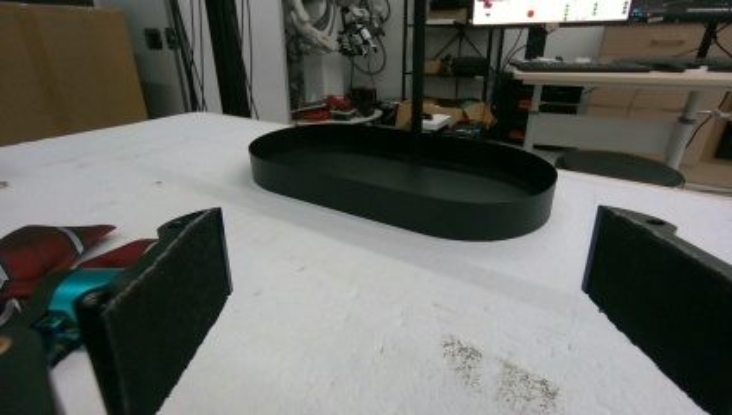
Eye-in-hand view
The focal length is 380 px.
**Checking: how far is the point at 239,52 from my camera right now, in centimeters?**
Maybe 143.2 cm.

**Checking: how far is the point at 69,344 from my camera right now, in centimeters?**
Maybe 16.9 cm.

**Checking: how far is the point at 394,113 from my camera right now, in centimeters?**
Maybe 324.5 cm.

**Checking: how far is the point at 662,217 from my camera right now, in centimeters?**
Maybe 29.5 cm.

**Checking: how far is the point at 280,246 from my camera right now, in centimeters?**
Maybe 25.8 cm.

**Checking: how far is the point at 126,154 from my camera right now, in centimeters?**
Maybe 45.6 cm.

